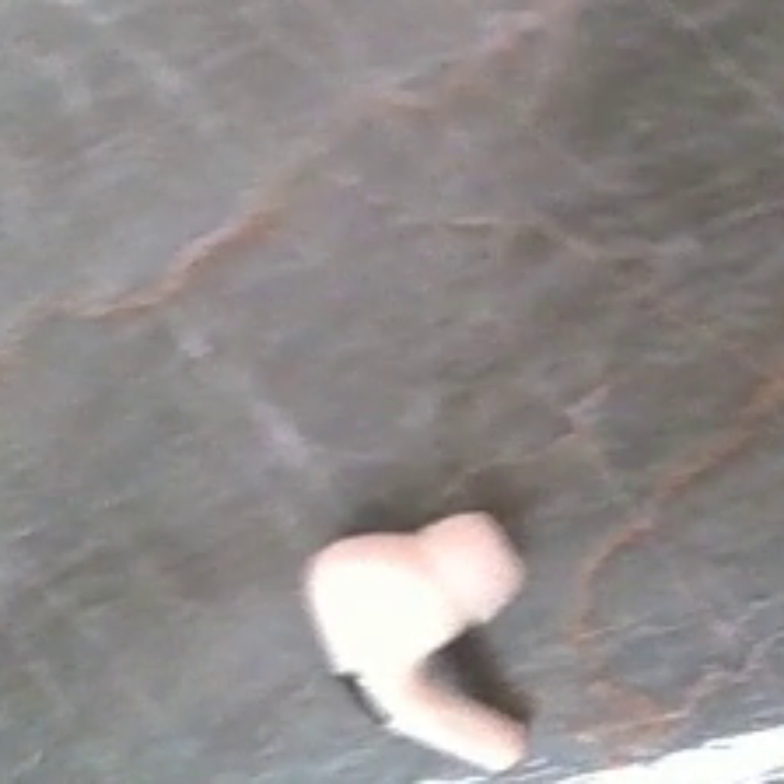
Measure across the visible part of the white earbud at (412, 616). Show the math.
Physical size ≈ 2.4 cm
Opposite edges: (411, 531), (416, 744)
Apparent size = √((416 − 411)² + (744 − 531)²) = 213 px
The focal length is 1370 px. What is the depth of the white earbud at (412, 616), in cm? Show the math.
Distance = focal length × physical size / apparent size = 1370 × 2.4 / 213 = 15.4 cm
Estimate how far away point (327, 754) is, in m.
0.16
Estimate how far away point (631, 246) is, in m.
0.14
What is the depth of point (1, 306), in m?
0.16
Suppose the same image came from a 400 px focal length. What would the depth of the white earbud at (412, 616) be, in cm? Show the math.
Distance = focal length × physical size / apparent size = 400 × 2.4 / 213 = 4.5 cm
